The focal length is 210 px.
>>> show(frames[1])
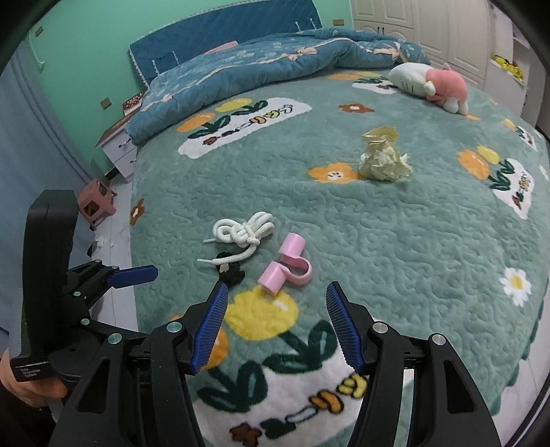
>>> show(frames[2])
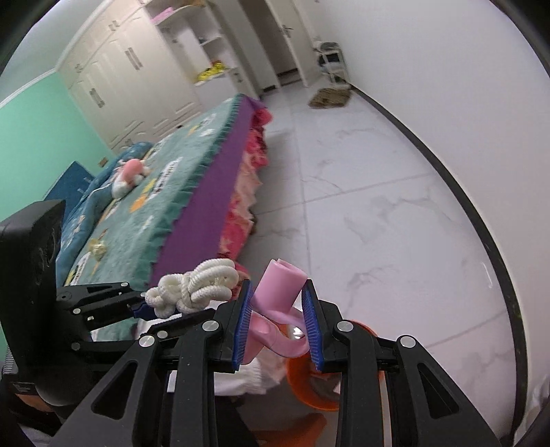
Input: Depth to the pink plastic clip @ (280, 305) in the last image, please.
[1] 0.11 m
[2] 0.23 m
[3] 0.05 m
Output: [1]
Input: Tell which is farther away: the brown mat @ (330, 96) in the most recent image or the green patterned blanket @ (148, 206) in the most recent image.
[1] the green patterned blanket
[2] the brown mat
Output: [2]
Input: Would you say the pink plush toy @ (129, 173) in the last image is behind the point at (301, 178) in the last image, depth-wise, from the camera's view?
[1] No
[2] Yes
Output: [1]
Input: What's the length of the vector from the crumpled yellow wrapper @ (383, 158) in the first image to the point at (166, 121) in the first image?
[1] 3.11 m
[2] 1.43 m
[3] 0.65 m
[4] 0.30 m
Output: [3]
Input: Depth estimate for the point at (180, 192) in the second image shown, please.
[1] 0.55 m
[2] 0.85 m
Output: [1]
